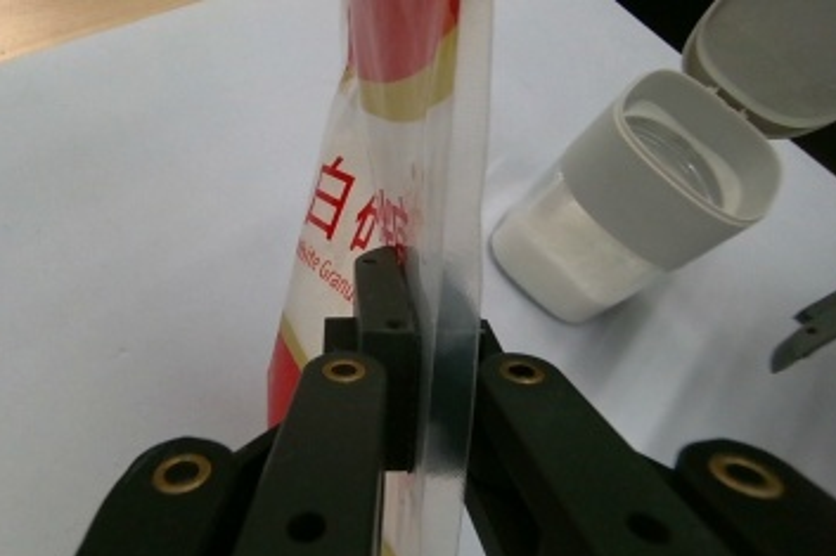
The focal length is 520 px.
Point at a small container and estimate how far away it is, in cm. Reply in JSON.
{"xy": [664, 183], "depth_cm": 19.5}
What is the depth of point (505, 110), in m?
0.350
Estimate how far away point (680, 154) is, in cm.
24.4
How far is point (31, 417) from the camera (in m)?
0.189
